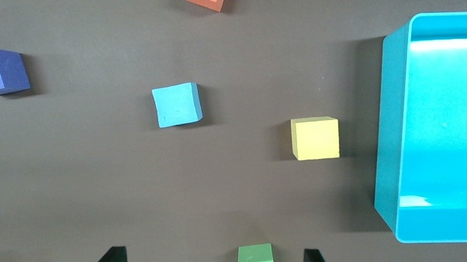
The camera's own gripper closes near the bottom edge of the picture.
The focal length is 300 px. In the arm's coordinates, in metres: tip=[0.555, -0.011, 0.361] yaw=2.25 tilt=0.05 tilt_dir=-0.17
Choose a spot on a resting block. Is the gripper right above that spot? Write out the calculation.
Resting block: at (255, 260)
Going straight down, the gripper lands at: (238, 147)
Offset right in the picture ≈ 0.028 m
Offset up in the picture ≈ -0.190 m
Picture right, in the arm's axes = (cos(yaw), sin(yaw)) = (cos(2.25), sin(2.25)) = (-0.628, 0.778)
Picture up, in the arm's axes = (-sin(yaw), cos(yaw)) = (-0.778, -0.628)
Move = offset right × picture right + offset up × picture up = 0.028 × (-0.628, 0.778) + (-0.190) × (-0.778, -0.628) = (0.130, 0.141) m
New position = tip + move = (0.555, -0.011) + (0.130, 0.141) = (0.685, 0.130) m
Length of the move = √(0.130² + 0.141²) = 0.192 m
Lined up (within 0.02 m)? 0.192 ≥ 0.02, so no
